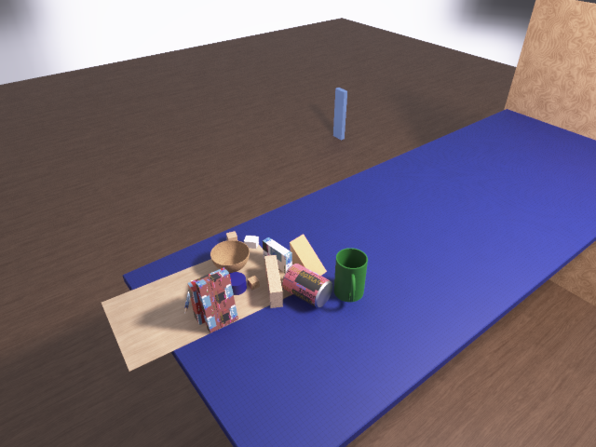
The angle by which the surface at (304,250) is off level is 40°.
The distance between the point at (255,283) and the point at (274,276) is 6.3 cm.
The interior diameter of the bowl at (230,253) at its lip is 10.2 cm.
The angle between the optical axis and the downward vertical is 53°.
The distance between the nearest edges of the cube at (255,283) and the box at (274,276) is 2.0 cm.
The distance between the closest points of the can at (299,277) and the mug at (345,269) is 1.1 cm.
